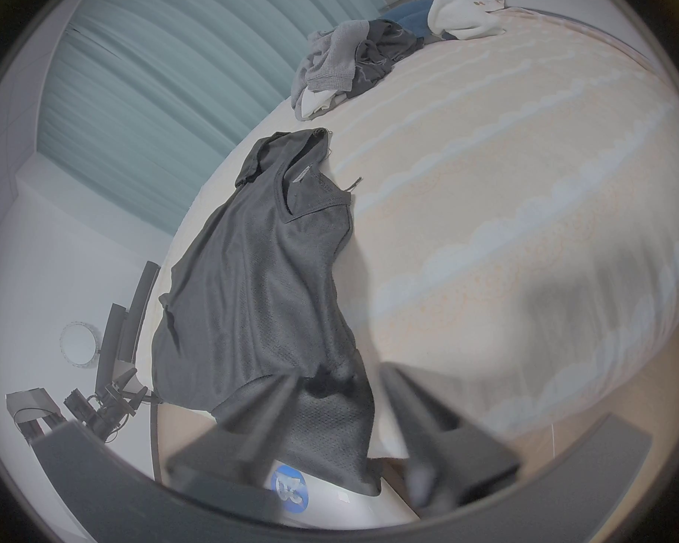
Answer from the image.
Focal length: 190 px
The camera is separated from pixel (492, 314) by 7 centimetres.
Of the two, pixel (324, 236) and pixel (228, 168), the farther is pixel (228, 168).
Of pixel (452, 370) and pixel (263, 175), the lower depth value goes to pixel (452, 370).
